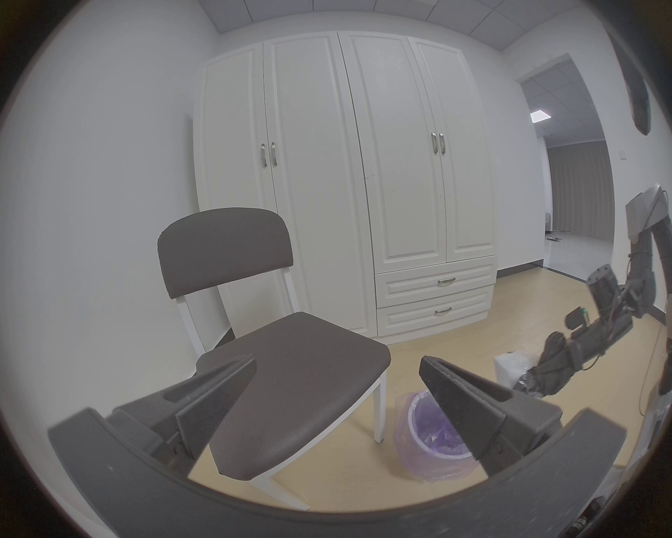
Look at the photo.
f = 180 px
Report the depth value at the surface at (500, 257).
roughly 1.447 m
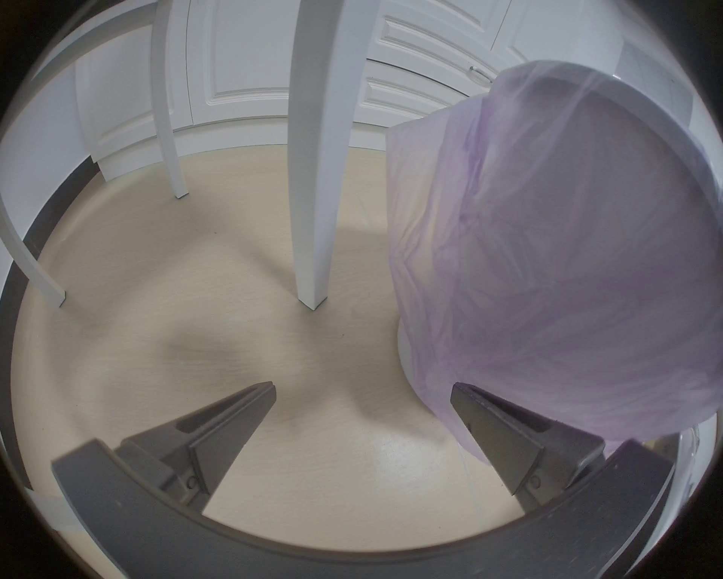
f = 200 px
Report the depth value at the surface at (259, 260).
roughly 0.237 m
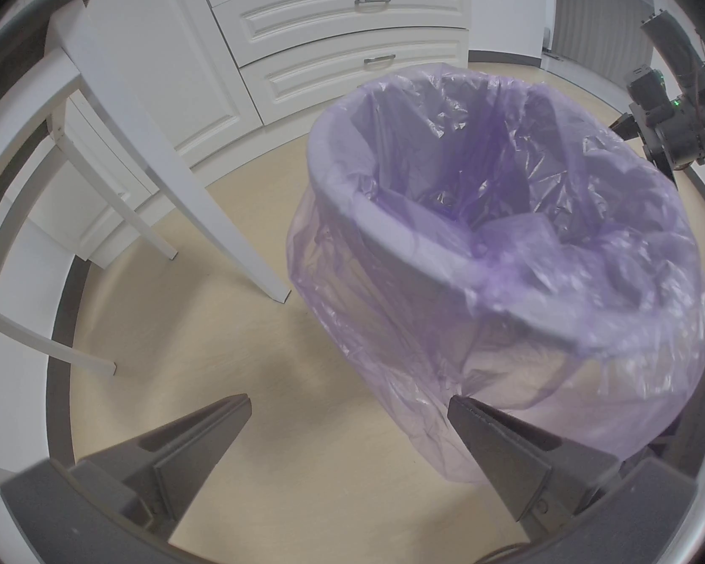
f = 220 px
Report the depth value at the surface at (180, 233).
roughly 0.500 m
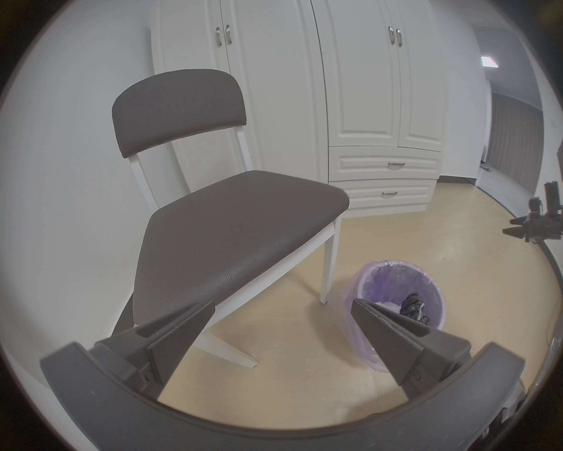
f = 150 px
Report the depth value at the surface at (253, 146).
roughly 0.678 m
